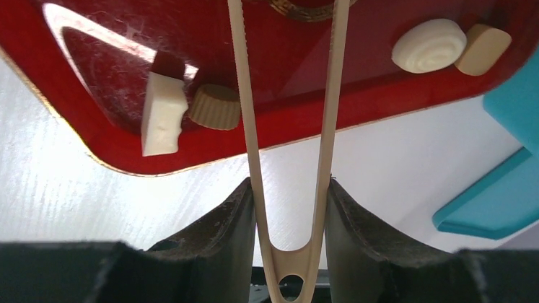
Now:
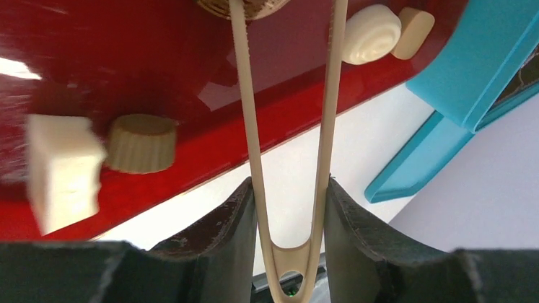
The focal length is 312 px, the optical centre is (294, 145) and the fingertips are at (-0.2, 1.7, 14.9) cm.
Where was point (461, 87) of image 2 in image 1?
[538, 113]
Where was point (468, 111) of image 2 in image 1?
out of view
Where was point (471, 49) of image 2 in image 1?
out of view
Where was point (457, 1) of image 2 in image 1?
[537, 26]
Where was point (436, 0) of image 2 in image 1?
[516, 21]
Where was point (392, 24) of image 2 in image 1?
[454, 37]
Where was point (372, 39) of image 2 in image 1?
[430, 49]
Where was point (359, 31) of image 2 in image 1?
[418, 40]
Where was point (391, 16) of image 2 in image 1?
[455, 29]
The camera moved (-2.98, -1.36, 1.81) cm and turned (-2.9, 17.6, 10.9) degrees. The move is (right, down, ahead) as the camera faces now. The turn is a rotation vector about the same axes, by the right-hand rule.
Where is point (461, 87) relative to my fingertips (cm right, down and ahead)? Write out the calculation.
Same point in image 1: (538, 113)
Lens distortion: small
Corrected for the turn = (538, 113) rotated by (2.9, -17.6, -10.9) degrees = (402, 73)
Parallax in x = 402 - 461 = -59 px
Pixels from centre = 402 - 294 = 108 px
Depth = (focal length × move right - pixels from centre × move ahead) / parallax = (312 × (-2.98) - 108 × 1.81) / (-59) = (-929.76 - 195.48) / (-59) = -1125.24 / (-59) = 19.1 cm
Right of the camera = (x - centre x) × depth / focal length = (461 - 294) × 19.1 / 312 = 10.2 cm
Down from the camera = (y - centre y) × depth / focal length = (87 - 145) × 19.1 / 312 = -3.6 cm
Offset = (right, down, depth) - fingertips = (10.2, -3.6, 19.1) - (-0.2, 1.7, 14.9) = (10.4, -5.3, 4.2) cm
Would closing now pinch that exact spot? no
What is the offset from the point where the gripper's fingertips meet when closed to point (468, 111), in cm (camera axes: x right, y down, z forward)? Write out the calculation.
Same point in image 1: out of view, so can't triangulate
Estimated depth ≈ 19.8 cm
Right of the camera ≈ 11.2 cm
Down from the camera ≈ -2.2 cm
Offset = (right, down, depth) - fingertips = (11.2, -2.2, 19.8) - (-0.2, 1.7, 14.9) = (11.4, -3.9, 4.9) cm
Would closing now pinch that exact spot? no
